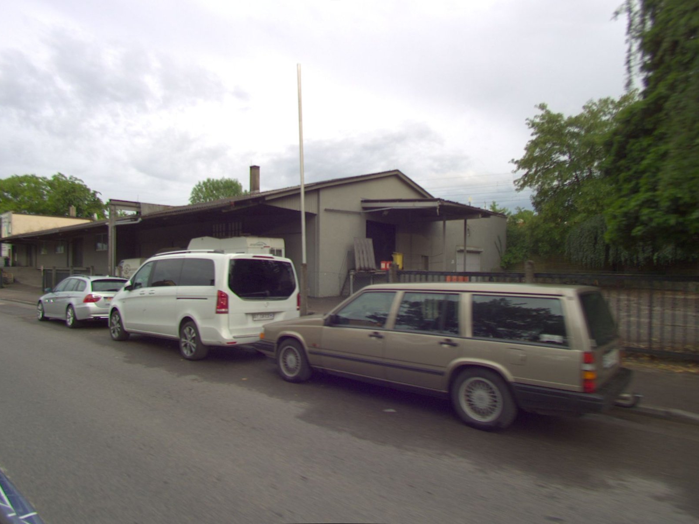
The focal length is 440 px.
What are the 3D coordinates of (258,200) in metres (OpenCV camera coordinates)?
(-3.70, -2.44, 17.71)

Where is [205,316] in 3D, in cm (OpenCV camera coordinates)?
(-239, 89, 719)

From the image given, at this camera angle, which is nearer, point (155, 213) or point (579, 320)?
point (579, 320)

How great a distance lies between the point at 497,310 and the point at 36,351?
8.40 metres

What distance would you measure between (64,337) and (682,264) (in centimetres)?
3250

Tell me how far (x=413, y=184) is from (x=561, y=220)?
1854 centimetres

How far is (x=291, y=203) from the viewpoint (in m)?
19.1

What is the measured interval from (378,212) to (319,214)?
4549mm

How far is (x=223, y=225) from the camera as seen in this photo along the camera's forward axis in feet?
83.4

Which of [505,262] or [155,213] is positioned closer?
[155,213]

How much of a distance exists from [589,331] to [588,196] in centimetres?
3168

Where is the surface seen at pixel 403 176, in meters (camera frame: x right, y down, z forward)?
(3.09, -4.77, 24.99)

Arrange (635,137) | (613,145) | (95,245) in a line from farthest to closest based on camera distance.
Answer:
(95,245) → (613,145) → (635,137)

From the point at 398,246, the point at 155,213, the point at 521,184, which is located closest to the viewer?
the point at 155,213

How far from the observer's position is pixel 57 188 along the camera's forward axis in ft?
196

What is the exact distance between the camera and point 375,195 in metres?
23.5

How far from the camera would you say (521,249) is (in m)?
37.2

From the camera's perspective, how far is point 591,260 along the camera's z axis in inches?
1379

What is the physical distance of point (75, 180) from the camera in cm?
6353

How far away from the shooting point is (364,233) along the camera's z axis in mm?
22781

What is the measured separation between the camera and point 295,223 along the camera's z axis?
21271 millimetres

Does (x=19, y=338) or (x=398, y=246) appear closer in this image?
(x=19, y=338)

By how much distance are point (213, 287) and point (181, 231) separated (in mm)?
23250
